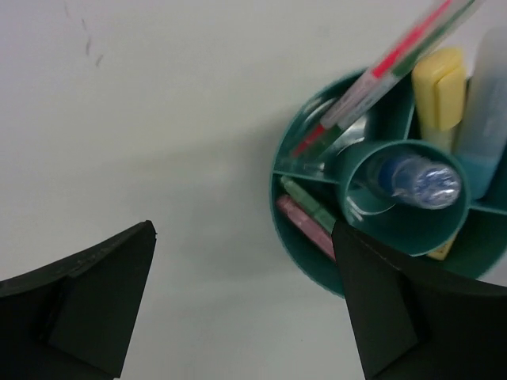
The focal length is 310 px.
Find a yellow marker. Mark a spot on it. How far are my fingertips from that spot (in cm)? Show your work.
Where the fingertips would meet: pixel (242, 228), depth: about 14.9 cm
Yellow marker: pixel (438, 87), depth: about 15.7 cm
Forward = object depth - fingertip depth = 15.7 - 14.9 = 0.8 cm
Right of the fingertips: about 10.0 cm
Down from the fingertips: about -7.1 cm
Straight-line distance = sqrt(forward^2 + right^2 + down^2) = sqrt(0.8^2 + 10.0^2 + (-7.1)^2) = 12.3 cm
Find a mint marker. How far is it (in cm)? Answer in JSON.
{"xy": [484, 119], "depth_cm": 16.6}
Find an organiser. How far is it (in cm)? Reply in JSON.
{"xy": [314, 266], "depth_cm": 21.3}
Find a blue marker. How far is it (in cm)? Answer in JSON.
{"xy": [418, 180], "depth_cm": 13.4}
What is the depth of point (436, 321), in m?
0.065
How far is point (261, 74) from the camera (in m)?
0.279
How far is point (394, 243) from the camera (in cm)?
18.4
